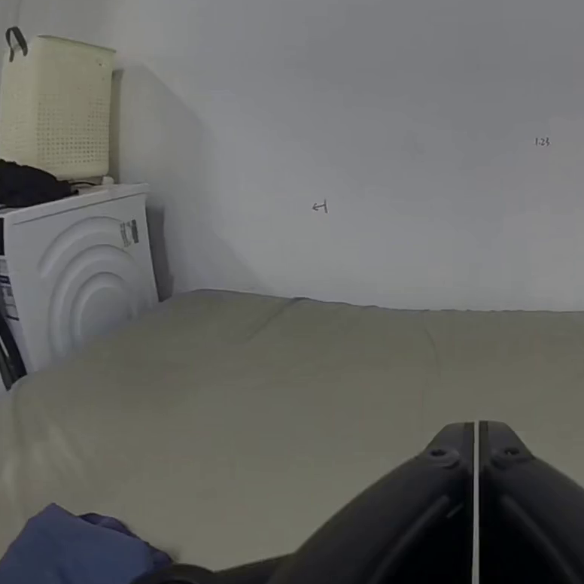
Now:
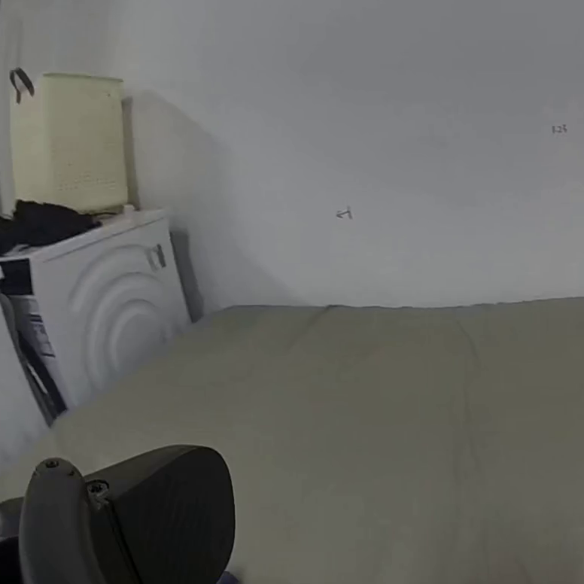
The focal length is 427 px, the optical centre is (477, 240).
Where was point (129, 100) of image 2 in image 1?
[120, 71]
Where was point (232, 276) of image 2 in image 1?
[203, 258]
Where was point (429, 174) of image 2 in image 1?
[408, 175]
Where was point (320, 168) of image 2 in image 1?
[300, 158]
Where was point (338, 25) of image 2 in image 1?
[333, 18]
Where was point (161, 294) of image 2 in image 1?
[130, 269]
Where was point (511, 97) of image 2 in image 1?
[498, 105]
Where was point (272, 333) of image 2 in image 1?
[236, 319]
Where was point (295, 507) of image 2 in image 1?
[237, 495]
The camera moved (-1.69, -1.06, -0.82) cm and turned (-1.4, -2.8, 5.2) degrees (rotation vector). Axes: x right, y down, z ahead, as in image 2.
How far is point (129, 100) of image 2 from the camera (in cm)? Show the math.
In image 1: (120, 71)
Lens distortion: too large to triangulate
Depth ≈ 118.9 cm
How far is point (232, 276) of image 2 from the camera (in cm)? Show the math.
In image 1: (203, 258)
Lens distortion: too large to triangulate
Depth ≈ 132.2 cm
